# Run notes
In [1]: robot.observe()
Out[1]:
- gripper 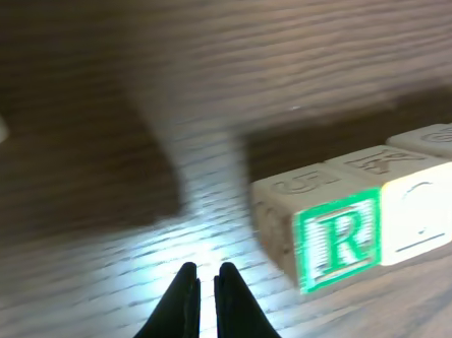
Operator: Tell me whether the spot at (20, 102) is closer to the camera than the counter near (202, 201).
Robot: yes
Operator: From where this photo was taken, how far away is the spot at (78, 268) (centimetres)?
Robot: The depth of the spot at (78, 268) is 10.5 centimetres.
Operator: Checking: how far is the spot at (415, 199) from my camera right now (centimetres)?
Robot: From the lens, the spot at (415, 199) is about 10.5 centimetres away.
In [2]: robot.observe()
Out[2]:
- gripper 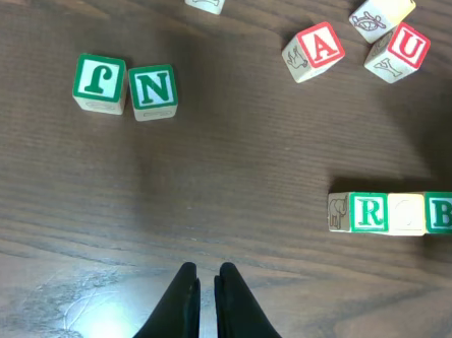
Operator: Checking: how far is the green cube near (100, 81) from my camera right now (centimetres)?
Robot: Relative to the camera, the green cube near (100, 81) sits at a depth of 20.7 centimetres.
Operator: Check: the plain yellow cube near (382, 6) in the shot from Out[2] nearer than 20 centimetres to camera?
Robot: no
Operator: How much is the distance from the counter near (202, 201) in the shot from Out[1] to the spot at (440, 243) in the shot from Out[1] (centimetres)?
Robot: A straight line from the counter near (202, 201) in the shot from Out[1] to the spot at (440, 243) in the shot from Out[1] would be 7.9 centimetres long.
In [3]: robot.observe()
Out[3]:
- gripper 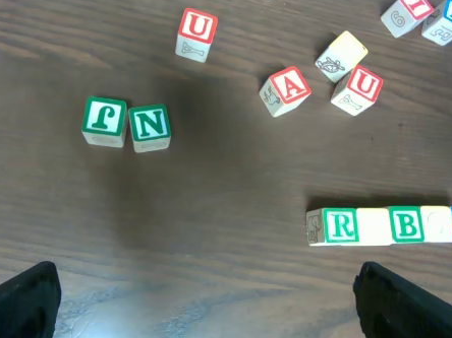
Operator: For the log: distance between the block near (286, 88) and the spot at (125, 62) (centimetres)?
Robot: Measured point to point, the block near (286, 88) and the spot at (125, 62) are 14.6 centimetres apart.
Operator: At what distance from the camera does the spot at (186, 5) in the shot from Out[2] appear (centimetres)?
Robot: The distance from the camera to the spot at (186, 5) in the shot from Out[2] is 25.7 centimetres.
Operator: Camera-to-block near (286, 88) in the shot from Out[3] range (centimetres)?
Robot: The estimated depth of the block near (286, 88) in the shot from Out[3] from the camera is 28.7 centimetres.
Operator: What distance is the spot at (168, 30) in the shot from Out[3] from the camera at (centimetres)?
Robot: The spot at (168, 30) in the shot from Out[3] has a depth from the camera of 31.1 centimetres.
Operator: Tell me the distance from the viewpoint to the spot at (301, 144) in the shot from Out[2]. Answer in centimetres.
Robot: Relative to the camera, the spot at (301, 144) in the shot from Out[2] sits at a depth of 26.5 centimetres.
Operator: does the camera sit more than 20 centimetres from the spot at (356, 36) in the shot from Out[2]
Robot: yes
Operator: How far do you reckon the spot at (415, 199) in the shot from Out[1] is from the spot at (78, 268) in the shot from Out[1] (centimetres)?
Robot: Measured in 3D, the distance from the spot at (415, 199) in the shot from Out[1] to the spot at (78, 268) in the shot from Out[1] is 10.8 centimetres.
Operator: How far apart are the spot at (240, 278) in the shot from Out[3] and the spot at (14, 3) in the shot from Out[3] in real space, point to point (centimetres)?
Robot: Going straight from the spot at (240, 278) in the shot from Out[3] to the spot at (14, 3) in the shot from Out[3] covers 31.5 centimetres.
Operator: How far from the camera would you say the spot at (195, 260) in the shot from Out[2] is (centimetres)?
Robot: The spot at (195, 260) in the shot from Out[2] is at a depth of 23.8 centimetres.
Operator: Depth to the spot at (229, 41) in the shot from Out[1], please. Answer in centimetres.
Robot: The camera sees the spot at (229, 41) in the shot from Out[1] at a depth of 10.3 centimetres.
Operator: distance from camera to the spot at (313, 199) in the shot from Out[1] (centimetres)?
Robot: Measured from the camera, the spot at (313, 199) in the shot from Out[1] is 9.8 centimetres away.
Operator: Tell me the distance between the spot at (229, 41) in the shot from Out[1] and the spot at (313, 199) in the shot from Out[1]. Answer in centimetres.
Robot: The vector from the spot at (229, 41) in the shot from Out[1] to the spot at (313, 199) in the shot from Out[1] has a length of 5.5 centimetres.
